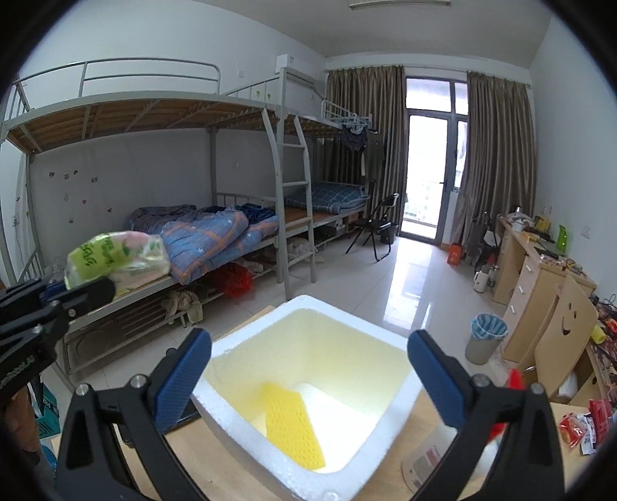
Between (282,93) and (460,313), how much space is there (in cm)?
230.6

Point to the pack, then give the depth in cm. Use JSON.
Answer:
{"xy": [116, 260], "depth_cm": 11.4}

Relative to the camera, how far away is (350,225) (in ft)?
10.498

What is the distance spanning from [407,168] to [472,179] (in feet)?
3.274

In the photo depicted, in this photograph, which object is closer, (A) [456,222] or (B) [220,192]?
(B) [220,192]

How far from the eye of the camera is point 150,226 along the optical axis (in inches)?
56.45

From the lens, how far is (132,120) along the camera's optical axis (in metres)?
1.092

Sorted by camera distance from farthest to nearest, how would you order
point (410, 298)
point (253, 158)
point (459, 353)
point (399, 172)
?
point (399, 172)
point (253, 158)
point (410, 298)
point (459, 353)

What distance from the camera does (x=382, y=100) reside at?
280.2 cm

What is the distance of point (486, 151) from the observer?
87.18 inches

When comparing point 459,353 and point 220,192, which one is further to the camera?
point 220,192

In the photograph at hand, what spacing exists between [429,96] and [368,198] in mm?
1947

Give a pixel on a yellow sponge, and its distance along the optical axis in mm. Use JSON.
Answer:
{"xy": [293, 424], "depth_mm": 229}

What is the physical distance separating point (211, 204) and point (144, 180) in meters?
0.827

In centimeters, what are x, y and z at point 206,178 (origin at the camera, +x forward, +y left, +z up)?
(219.8, 107.6, 88.3)

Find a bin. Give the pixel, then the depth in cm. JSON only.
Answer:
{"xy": [486, 335], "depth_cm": 106.7}

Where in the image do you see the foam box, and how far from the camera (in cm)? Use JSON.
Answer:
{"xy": [231, 347], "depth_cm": 20.2}

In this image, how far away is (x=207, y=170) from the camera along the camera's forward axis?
2.183 m

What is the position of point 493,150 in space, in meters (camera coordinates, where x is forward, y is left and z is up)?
(2.145, -2.443, 1.479)

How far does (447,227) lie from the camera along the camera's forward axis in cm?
304.3

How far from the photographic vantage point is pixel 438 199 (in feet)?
9.989
